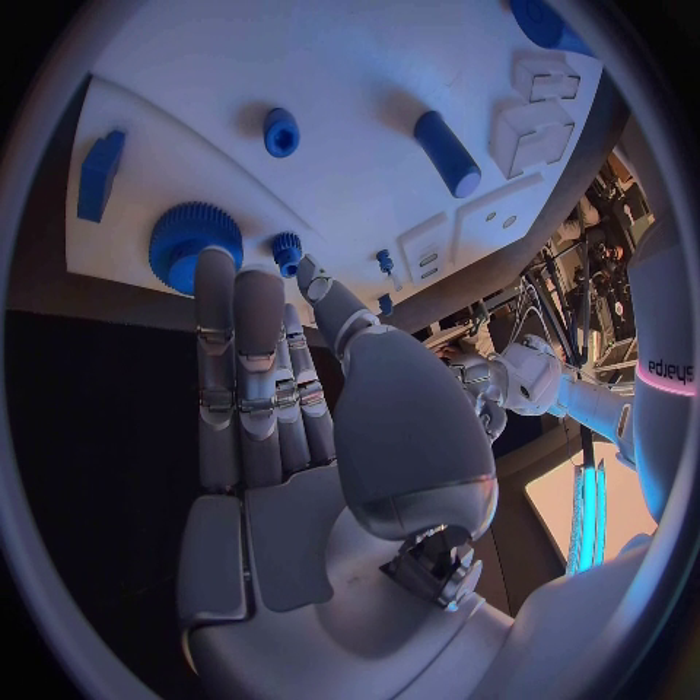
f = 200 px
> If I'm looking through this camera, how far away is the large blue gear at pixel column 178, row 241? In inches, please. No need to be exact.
3 in.
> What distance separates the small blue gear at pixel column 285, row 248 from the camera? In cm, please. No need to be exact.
12 cm.
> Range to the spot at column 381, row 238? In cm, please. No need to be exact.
17 cm.
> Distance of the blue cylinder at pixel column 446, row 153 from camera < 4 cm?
No.
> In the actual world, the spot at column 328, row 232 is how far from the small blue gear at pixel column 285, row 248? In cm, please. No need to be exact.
3 cm.
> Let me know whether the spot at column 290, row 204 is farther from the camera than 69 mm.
Yes.
